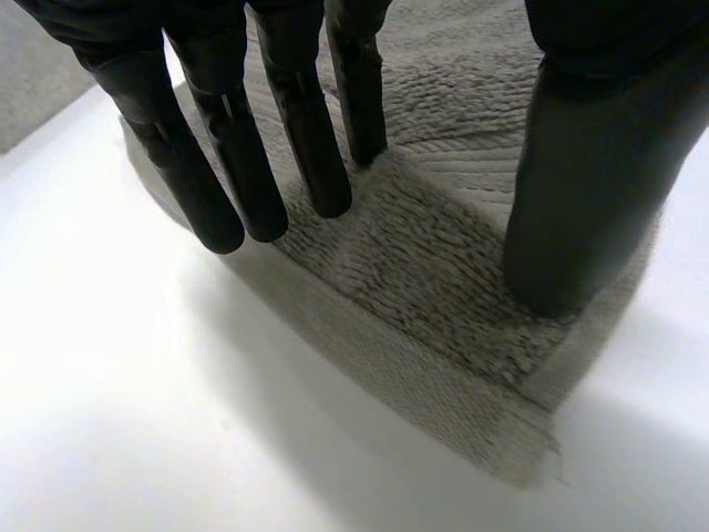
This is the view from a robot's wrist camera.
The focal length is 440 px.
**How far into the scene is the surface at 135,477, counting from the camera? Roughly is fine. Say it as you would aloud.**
one hundred thirty-one millimetres

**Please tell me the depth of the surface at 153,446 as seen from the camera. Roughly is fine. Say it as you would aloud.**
one hundred thirty-six millimetres

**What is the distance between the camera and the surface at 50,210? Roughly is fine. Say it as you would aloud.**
three hundred twenty-two millimetres

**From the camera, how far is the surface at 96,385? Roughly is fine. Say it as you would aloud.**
one hundred sixty-six millimetres

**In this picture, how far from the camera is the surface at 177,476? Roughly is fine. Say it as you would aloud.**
one hundred twenty-five millimetres

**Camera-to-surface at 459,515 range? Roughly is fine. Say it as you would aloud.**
ninety-seven millimetres

